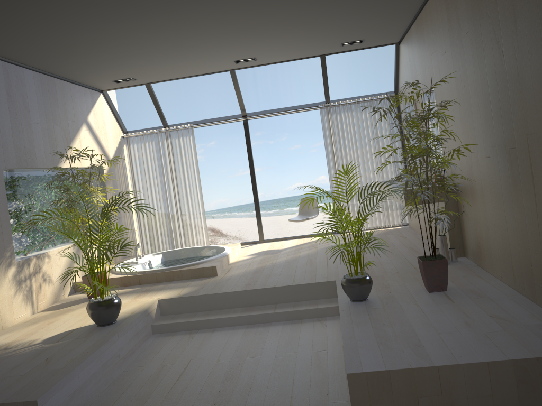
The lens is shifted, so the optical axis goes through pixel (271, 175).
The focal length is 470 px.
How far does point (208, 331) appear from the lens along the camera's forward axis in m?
4.42

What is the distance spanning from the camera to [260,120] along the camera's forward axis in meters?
18.0

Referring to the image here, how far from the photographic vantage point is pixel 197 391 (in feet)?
10.5

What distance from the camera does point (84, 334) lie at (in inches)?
157

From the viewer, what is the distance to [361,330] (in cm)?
320

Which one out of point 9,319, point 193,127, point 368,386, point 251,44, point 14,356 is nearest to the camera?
point 368,386

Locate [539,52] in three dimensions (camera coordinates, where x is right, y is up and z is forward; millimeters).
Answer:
(1564, 714, 2733)

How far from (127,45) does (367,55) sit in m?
13.4

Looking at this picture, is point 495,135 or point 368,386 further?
point 495,135

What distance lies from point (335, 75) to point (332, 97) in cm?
83

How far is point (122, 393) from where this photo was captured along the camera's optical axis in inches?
131

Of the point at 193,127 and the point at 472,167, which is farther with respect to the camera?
the point at 193,127

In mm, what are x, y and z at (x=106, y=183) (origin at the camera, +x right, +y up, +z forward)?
(-2466, -132, 7032)

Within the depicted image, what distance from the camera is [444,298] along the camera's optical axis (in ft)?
11.9

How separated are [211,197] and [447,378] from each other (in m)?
15.5

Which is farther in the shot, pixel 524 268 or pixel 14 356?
pixel 14 356

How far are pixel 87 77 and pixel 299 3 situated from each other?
3292 mm

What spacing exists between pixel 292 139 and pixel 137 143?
10586 mm

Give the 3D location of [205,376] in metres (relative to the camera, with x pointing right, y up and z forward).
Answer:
(-0.48, -1.48, 3.42)

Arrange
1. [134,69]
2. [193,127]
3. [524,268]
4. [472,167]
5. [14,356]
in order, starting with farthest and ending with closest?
[193,127], [134,69], [472,167], [14,356], [524,268]

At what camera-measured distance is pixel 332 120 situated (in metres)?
7.44

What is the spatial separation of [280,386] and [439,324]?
114cm

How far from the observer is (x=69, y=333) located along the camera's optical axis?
160 inches
